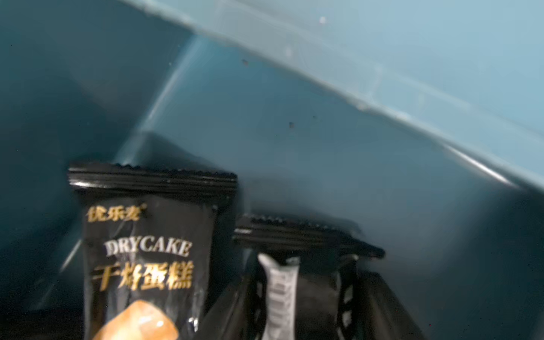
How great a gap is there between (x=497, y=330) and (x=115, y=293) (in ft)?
0.434

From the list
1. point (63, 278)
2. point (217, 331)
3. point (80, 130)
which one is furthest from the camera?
point (63, 278)

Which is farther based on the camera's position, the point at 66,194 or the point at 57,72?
the point at 66,194

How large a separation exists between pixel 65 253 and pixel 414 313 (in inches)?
5.37

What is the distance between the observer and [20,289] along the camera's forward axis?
0.105 metres

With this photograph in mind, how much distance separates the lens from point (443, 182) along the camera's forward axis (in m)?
0.093

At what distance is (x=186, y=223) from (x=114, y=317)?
0.105 feet

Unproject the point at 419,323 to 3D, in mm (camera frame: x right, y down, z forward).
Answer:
(55, 53, 92)

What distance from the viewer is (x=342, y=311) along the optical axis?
8.2 cm

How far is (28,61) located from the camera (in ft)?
0.226

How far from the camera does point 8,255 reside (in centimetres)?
9.4

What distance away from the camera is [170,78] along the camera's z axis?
0.111 m

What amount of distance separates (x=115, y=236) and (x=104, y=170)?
21mm

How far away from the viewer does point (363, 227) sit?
9.7 cm

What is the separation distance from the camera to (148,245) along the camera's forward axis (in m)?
0.089

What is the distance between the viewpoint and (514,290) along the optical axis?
8.8 centimetres

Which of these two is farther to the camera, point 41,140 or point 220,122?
point 220,122

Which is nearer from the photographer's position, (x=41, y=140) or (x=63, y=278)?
(x=41, y=140)

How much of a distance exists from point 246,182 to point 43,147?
0.206 ft

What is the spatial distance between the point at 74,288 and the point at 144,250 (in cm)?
4.6

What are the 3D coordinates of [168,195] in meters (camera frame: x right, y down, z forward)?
(-0.035, 0.008, 0.094)

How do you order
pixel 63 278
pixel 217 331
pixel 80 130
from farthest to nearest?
pixel 63 278 → pixel 80 130 → pixel 217 331

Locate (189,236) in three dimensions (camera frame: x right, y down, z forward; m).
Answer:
(-0.027, 0.020, 0.091)
